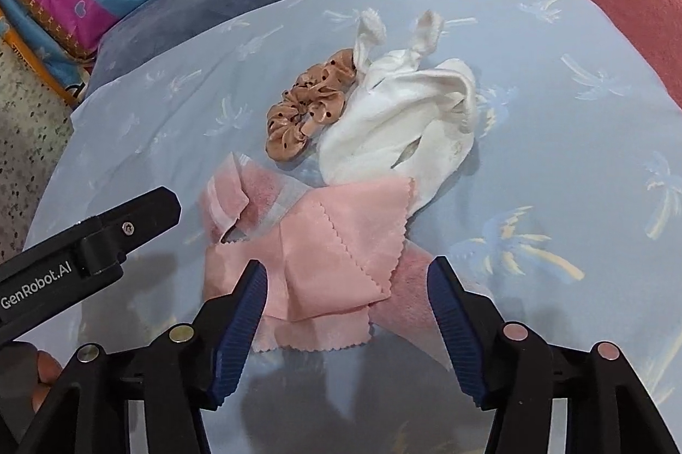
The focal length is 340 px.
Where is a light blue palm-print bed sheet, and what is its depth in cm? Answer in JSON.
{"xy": [585, 206], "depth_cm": 12.7}
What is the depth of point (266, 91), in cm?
23.9
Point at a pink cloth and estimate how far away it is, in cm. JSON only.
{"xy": [334, 250], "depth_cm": 14.0}
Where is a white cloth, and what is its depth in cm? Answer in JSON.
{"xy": [406, 120], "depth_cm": 14.7}
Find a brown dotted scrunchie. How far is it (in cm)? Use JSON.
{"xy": [316, 95], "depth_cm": 16.6}
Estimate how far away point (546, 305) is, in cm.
11.2
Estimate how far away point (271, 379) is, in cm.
12.9
